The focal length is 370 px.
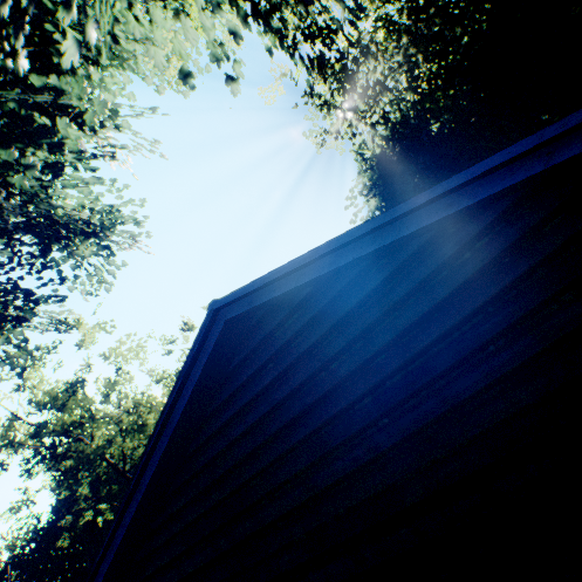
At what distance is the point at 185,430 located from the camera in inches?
188

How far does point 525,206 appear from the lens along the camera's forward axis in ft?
8.63

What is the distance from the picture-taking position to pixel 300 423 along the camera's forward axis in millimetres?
3855

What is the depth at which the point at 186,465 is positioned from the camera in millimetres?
5035

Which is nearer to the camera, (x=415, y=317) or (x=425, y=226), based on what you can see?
(x=425, y=226)

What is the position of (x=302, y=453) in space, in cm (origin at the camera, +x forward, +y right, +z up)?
(380, 13, -162)

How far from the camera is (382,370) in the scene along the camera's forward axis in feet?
10.8

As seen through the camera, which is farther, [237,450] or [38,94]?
[38,94]

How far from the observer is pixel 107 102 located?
15.3 metres

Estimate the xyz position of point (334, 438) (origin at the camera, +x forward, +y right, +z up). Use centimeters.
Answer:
(357, 42, -139)

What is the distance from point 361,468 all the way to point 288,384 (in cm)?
108

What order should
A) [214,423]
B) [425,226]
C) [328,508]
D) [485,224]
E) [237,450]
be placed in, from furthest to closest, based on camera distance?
[214,423] → [237,450] → [328,508] → [485,224] → [425,226]

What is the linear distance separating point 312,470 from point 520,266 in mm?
2637

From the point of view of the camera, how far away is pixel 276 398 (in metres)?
4.09

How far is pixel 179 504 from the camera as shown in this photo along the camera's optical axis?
5062 mm

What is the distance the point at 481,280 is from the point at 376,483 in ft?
6.32

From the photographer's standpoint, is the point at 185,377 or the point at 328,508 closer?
the point at 328,508

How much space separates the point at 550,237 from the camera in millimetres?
2513

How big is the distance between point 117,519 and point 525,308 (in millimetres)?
5167

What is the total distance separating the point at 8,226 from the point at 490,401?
19.9 metres

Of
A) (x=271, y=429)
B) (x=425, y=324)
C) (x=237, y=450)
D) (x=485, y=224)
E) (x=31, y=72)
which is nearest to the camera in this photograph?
(x=485, y=224)

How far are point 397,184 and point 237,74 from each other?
33.8 ft

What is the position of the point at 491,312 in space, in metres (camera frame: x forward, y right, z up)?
(2.74, 1.51, -0.16)
